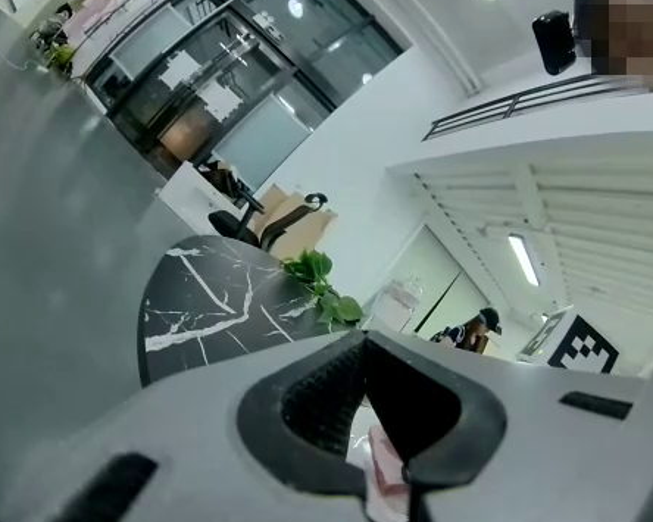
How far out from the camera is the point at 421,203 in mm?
3609

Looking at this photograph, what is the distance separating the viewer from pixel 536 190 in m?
1.591

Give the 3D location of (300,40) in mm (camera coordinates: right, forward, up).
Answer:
(-596, 2665, 3638)

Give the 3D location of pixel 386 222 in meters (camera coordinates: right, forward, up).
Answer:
(0.979, 3.533, 0.624)

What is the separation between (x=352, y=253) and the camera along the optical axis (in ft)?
11.507

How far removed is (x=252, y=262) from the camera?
1.507 feet

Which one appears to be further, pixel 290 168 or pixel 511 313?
pixel 511 313

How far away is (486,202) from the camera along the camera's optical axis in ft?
8.470

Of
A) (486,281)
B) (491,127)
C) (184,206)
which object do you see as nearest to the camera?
(491,127)

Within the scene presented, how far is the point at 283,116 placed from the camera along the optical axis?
2990mm

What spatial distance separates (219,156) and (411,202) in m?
3.168

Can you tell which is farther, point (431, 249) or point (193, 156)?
point (431, 249)

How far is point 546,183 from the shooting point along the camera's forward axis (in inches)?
58.70

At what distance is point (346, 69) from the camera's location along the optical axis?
2976 mm

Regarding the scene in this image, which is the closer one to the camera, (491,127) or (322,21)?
(491,127)

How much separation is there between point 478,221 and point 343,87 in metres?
3.282

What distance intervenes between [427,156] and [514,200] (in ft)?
4.190

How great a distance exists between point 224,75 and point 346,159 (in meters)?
2.323

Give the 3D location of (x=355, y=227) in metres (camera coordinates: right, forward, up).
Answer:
(0.440, 3.402, 0.523)

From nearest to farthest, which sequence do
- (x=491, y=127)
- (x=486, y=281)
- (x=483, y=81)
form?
(x=491, y=127) < (x=483, y=81) < (x=486, y=281)

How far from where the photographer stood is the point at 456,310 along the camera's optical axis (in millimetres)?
4779

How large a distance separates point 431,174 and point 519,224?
5.024ft

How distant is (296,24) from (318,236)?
3717 mm
